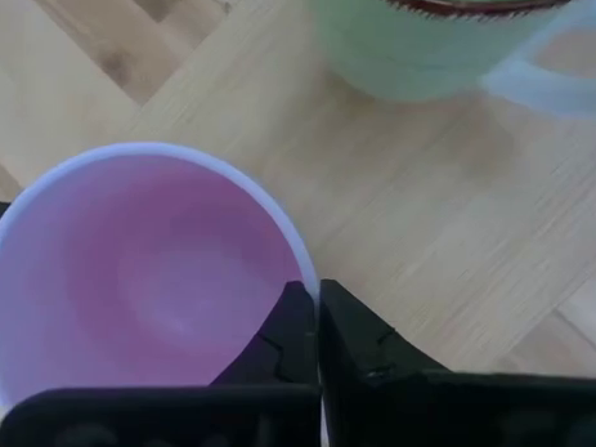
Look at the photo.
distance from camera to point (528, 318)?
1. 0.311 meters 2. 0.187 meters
2. 0.187 meters
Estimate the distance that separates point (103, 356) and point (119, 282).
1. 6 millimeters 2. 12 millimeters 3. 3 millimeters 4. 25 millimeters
4. 25 millimeters
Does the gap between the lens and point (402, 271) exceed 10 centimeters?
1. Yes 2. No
1. Yes
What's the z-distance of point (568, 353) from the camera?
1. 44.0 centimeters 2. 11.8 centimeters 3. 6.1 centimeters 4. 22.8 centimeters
4. 22.8 centimeters
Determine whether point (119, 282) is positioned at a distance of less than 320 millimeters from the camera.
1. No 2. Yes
2. Yes
